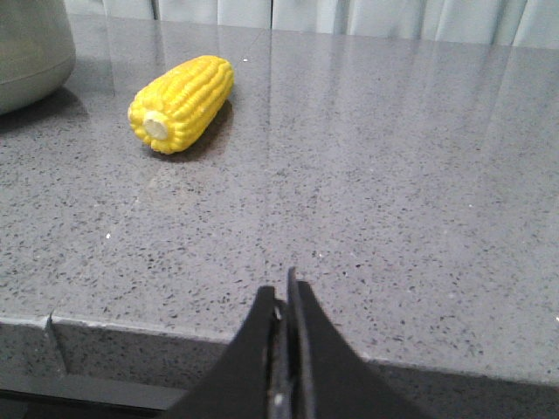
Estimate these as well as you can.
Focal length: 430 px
### distance camera the spot at [317, 324]
(Unit: inches) Use a full sentence.
The depth of the spot at [317, 324] is 3.6 in.

### The spot at [472, 116] or the spot at [30, 29], which one's closer? Use a full sentence.
Of the spot at [30, 29] and the spot at [472, 116], the camera is closer to the spot at [30, 29].

### Say which is more distant from the camera: the spot at [28, 196] or the spot at [80, 134]. Use a full sentence.
Out of the spot at [28, 196] and the spot at [80, 134], the one further from the camera is the spot at [80, 134].

### For this photo, is the spot at [103, 370] or the spot at [143, 154] closer to the camera? Use a full sentence.
Comparing the spot at [103, 370] with the spot at [143, 154], the nearer to the camera is the spot at [103, 370].

### The spot at [472, 116] from the spot at [30, 29], distance? (Unit: inches) Use a full sentence.
The distance from the spot at [472, 116] to the spot at [30, 29] is 15.2 in.

